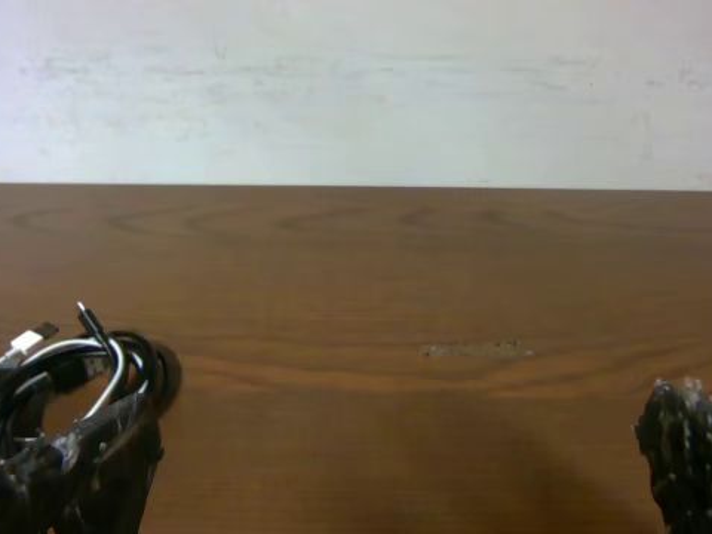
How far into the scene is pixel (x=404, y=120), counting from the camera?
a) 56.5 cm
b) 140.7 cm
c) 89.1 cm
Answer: a)
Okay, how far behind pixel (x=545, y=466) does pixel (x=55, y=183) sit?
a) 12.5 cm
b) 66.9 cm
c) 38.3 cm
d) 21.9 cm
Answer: c)
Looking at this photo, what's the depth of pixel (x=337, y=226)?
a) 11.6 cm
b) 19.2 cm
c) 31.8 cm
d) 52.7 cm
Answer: d)
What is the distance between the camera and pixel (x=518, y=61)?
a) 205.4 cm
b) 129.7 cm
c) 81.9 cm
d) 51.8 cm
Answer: d)
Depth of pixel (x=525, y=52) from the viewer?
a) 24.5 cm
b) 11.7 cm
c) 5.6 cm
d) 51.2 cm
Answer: d)
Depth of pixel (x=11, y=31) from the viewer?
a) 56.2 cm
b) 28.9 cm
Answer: a)
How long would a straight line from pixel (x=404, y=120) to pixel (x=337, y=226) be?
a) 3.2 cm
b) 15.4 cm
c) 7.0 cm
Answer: b)
